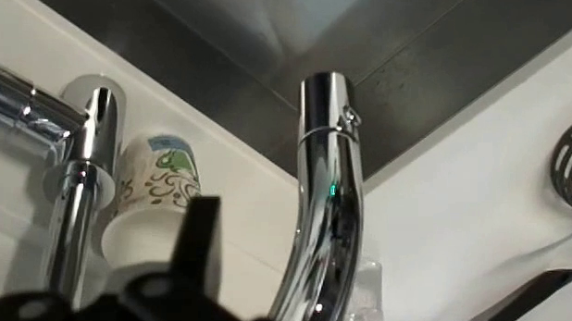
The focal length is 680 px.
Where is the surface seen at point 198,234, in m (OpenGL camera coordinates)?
(-0.017, -0.015, -0.135)

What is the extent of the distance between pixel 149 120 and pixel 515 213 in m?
0.43

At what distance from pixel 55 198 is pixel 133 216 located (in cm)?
6.4

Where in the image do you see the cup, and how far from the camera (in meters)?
(155,181), 0.550 meters

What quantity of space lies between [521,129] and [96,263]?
432mm

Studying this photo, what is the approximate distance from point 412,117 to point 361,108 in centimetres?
9.2

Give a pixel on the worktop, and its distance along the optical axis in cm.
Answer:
[465, 205], 75.6 cm

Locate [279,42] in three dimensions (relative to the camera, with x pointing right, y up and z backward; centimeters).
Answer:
(-0.7, 13.8, -78.9)

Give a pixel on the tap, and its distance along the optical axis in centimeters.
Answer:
(68, 234), 45.3 centimeters

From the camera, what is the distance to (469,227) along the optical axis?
0.78 meters

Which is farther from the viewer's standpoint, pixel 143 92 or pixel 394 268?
pixel 394 268

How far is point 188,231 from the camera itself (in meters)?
0.14

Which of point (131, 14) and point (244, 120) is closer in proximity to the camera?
point (131, 14)

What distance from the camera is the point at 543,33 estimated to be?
66.7 centimetres

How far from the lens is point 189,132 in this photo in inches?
23.96

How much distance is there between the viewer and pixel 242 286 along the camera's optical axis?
0.72 m

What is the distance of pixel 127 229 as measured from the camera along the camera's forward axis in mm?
530

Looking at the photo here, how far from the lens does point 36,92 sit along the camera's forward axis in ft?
1.64

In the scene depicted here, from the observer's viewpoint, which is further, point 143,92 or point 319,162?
point 143,92

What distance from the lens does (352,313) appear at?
0.73 meters

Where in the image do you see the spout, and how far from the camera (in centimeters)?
(330, 187), 29.0 centimeters
